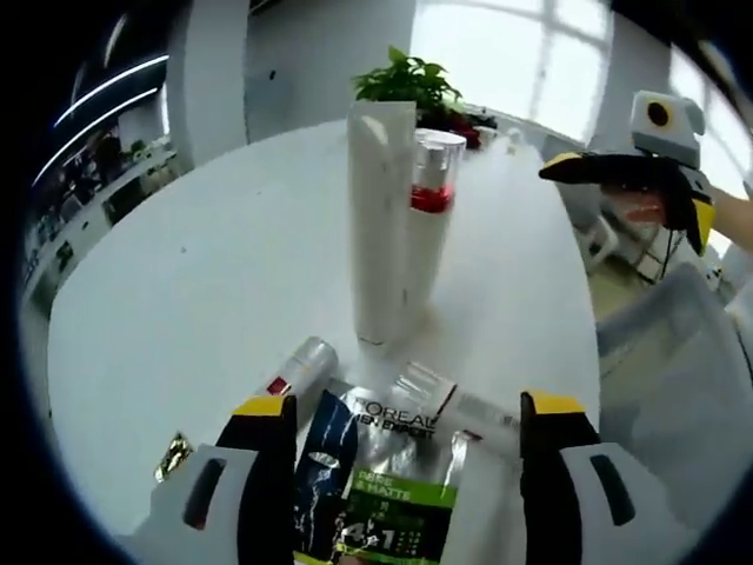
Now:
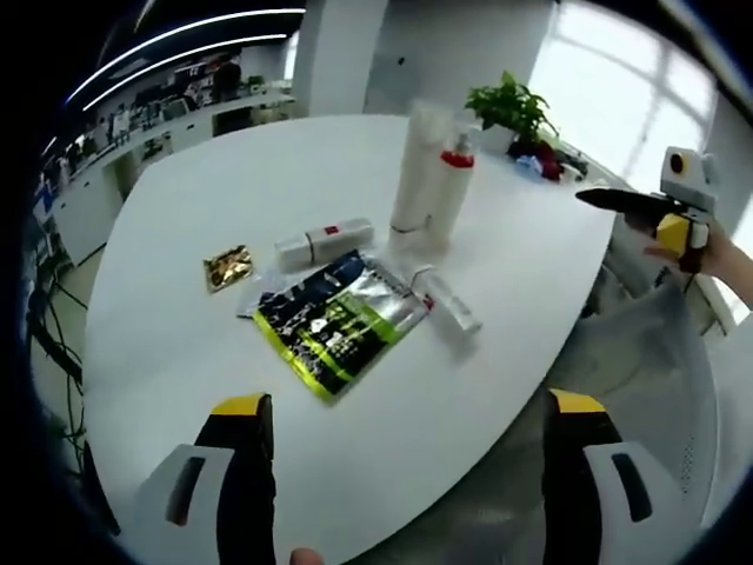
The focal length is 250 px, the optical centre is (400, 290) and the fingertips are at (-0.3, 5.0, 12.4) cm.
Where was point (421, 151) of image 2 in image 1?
[382, 194]
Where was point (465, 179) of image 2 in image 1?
[443, 222]
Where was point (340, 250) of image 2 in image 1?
[310, 401]
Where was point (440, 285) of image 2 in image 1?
[475, 410]
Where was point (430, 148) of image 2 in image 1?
[393, 187]
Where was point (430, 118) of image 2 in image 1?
[385, 137]
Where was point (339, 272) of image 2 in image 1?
[327, 442]
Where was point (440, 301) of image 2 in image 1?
[489, 432]
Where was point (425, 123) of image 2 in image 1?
[381, 145]
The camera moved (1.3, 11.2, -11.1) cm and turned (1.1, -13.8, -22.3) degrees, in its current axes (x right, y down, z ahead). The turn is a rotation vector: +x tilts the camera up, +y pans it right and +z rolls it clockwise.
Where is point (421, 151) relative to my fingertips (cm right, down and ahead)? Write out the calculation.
In image 1: (382, 194)
Lens distortion: too large to triangulate
Depth ≈ 22.1 cm
Right of the camera ≈ 2.2 cm
Down from the camera ≈ -13.9 cm
Offset = (right, down, depth) - fingertips = (2.2, -13.9, 22.1) - (-0.3, 5.0, 12.4) = (2.5, -18.9, 9.7) cm
Between the fingers? no
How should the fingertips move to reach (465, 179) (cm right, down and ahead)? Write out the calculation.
In image 1: (443, 222)
Lens distortion: too large to triangulate
Depth ≈ 27.1 cm
Right of the camera ≈ 7.8 cm
Down from the camera ≈ -13.3 cm
Offset = (right, down, depth) - fingertips = (7.8, -13.3, 27.1) - (-0.3, 5.0, 12.4) = (8.1, -18.3, 14.7) cm
Between the fingers? no
